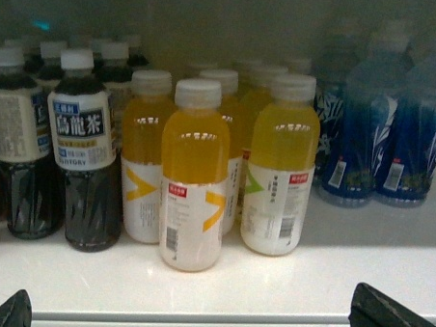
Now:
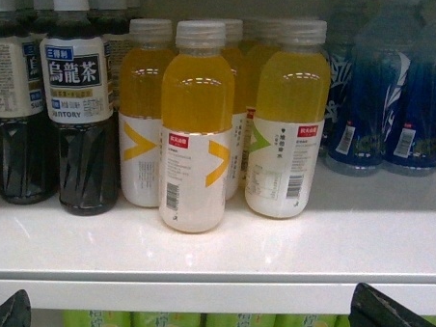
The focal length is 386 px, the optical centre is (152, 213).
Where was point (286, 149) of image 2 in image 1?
[278, 195]
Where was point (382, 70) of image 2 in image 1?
[371, 112]
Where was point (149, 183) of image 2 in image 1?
[149, 222]
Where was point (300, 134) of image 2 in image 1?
[291, 181]
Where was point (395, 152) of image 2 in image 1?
[385, 185]
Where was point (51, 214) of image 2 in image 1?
[58, 250]
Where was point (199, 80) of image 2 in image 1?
[196, 135]
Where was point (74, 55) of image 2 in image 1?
[80, 110]
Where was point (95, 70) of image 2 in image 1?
[100, 122]
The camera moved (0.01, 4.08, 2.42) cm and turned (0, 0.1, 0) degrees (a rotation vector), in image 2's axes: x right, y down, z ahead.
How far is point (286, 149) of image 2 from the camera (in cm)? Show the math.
Match in image 1: (278, 195)
Lens distortion: small
With the camera's turn undone = (278, 195) rotated by (0, -0.1, 0) degrees = (277, 195)
Shift in y = 195 − 149 = 46 px
Pixels from centre = 195 − 213 = -18 px
Depth = (focal length × move down − pixels from centre × move ahead) / shift = (386 × 4.08 − (-18) × 2.42) / 46 = (1574.88 − (-43.56)) / 46 = 1618.44 / 46 = 35.2 cm
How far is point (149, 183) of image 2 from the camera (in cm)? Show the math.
Match in image 1: (149, 222)
Lens distortion: small
With the camera's turn undone = (149, 222) rotated by (0, -0.1, 0) degrees = (148, 222)
Shift in y = 222 − 183 = 39 px
Pixels from centre = 222 − 213 = 9 px
Depth = (focal length × move down − pixels from centre × move ahead) / shift = (386 × 4.08 − 9 × 2.42) / 39 = (1574.88 − 21.78) / 39 = 1553.1 / 39 = 39.8 cm
